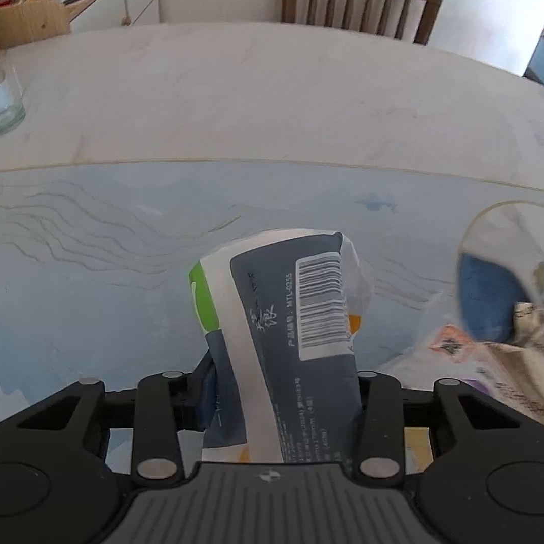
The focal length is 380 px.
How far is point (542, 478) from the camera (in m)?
0.05
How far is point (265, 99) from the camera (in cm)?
34.8
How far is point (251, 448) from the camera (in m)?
0.10
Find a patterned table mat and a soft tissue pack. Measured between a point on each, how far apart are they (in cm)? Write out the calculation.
Patterned table mat: pixel (81, 252), depth: about 23.9 cm
Soft tissue pack: pixel (293, 324), depth: about 9.9 cm
Offset across the image: about 13.8 cm
Depth offset = 23.9 - 9.9 = 14.0 cm
Distance = sqrt(offset across the image^2 + depth offset^2) = sqrt(13.8^2 + 14.0^2) = 19.7 cm
